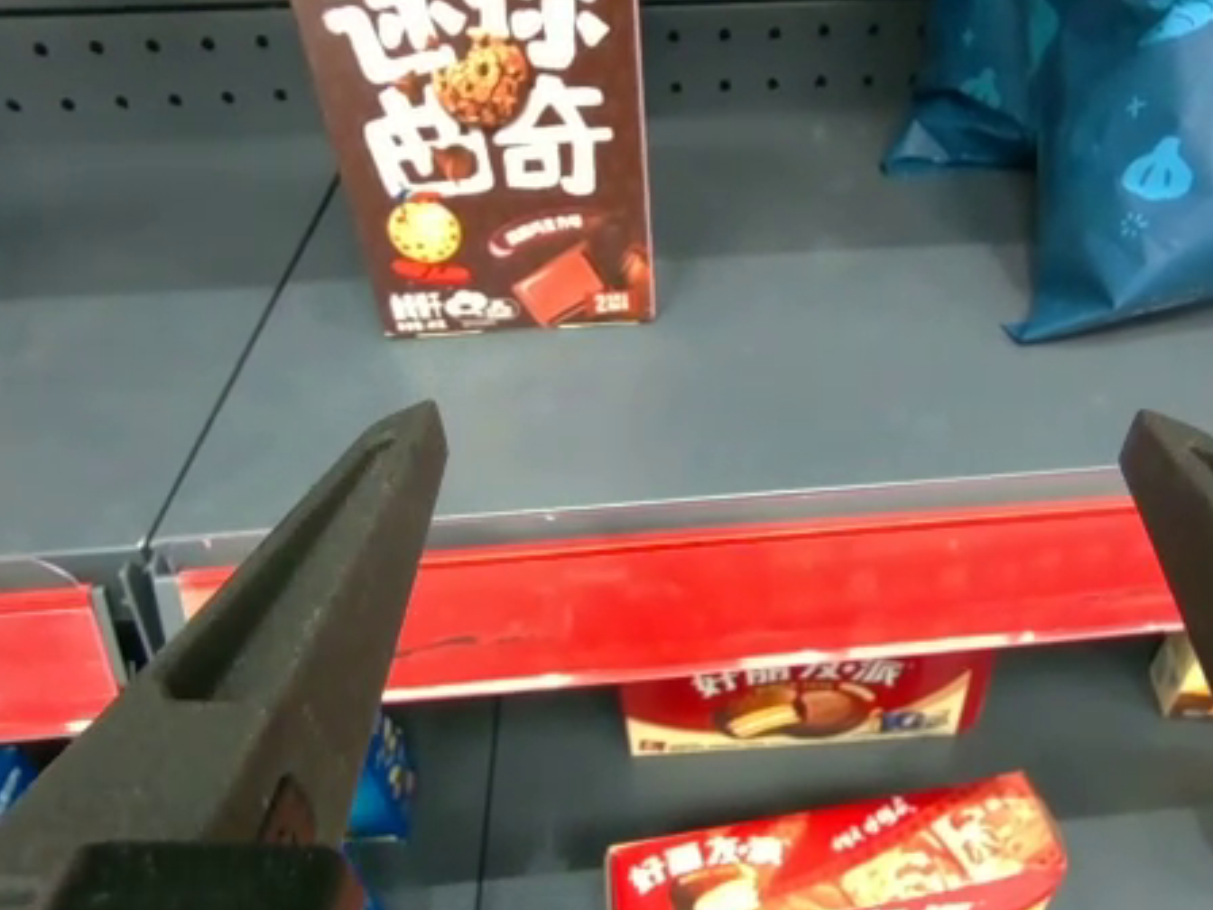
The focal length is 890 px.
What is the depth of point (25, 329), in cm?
31.3
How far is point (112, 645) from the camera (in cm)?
22.8
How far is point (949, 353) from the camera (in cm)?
29.6
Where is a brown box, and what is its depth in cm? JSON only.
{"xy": [475, 69], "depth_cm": 26.1}
